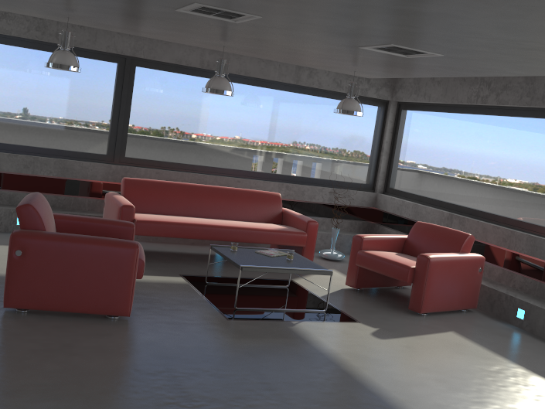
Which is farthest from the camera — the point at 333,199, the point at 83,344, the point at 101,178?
the point at 333,199

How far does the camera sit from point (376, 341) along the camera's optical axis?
247 inches

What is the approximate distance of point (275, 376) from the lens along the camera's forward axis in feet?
16.5

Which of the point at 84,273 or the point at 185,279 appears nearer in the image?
the point at 84,273

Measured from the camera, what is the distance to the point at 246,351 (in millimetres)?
5475

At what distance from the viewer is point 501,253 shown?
8.47 m

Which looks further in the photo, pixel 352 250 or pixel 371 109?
pixel 371 109

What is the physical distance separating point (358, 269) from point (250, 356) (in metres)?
3.01

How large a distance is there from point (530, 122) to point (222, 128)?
4.21 meters

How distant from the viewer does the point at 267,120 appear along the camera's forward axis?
1030 centimetres

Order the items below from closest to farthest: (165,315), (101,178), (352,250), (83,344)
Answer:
(83,344), (165,315), (352,250), (101,178)

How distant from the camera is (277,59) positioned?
341 inches

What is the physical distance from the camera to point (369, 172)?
1113 cm

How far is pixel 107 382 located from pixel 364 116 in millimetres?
7427

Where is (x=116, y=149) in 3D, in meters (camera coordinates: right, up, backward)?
(-2.15, 0.76, -9.41)

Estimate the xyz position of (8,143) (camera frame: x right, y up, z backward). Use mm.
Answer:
(-3462, 799, -8903)

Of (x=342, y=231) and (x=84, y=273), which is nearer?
(x=84, y=273)

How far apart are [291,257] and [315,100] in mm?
3959

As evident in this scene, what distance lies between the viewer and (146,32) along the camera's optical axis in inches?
302

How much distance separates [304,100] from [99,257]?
5599 mm

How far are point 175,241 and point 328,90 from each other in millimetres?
3323

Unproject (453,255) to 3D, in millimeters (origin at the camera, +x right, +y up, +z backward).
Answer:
(1996, -562, -7614)

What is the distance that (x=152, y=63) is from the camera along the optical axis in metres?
9.43
